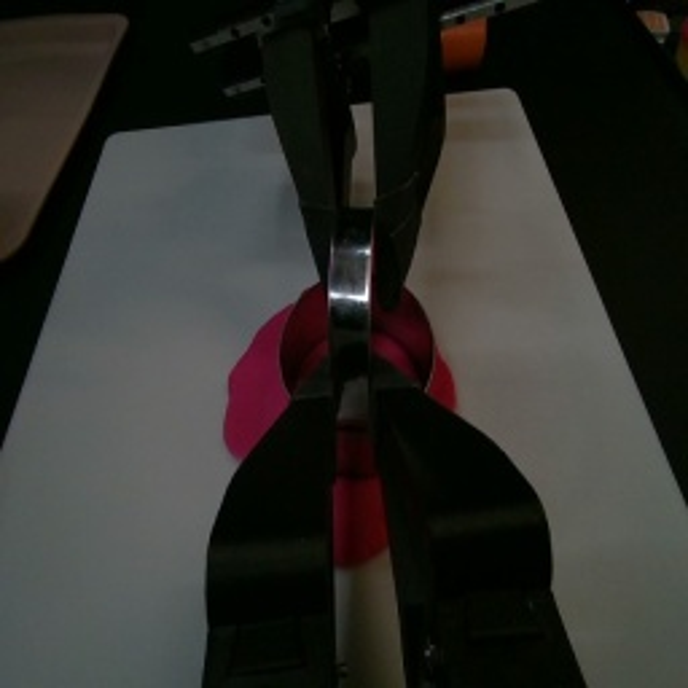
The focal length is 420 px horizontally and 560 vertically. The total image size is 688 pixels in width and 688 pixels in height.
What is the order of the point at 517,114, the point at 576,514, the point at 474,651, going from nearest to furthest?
the point at 474,651 < the point at 576,514 < the point at 517,114

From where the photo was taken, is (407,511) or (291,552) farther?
(407,511)

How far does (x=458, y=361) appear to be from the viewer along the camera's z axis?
0.571ft

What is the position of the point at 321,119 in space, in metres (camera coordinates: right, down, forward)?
(-0.009, -0.062, 0.151)

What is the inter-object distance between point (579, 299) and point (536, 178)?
2.24 inches

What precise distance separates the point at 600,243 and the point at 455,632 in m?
0.182

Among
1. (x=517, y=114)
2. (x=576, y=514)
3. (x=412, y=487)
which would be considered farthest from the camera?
(x=517, y=114)

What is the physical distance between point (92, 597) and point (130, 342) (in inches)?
3.15

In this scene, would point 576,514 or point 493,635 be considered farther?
point 576,514

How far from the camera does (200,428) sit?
0.561 feet

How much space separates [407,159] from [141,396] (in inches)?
5.11

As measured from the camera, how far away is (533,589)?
0.072 meters

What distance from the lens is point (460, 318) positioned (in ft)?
0.598

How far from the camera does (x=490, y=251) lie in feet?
0.643

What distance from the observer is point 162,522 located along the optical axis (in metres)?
0.157

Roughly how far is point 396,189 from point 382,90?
26mm

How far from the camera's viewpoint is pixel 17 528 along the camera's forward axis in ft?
0.516

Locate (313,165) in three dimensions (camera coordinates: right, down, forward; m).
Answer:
(-0.012, -0.050, 0.153)

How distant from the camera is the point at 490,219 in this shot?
0.668 ft

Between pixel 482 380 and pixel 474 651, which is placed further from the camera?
pixel 482 380

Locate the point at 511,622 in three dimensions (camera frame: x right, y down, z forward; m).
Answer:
(0.027, 0.034, 0.069)

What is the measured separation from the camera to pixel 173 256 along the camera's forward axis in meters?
0.207

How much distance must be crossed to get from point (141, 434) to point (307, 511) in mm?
120
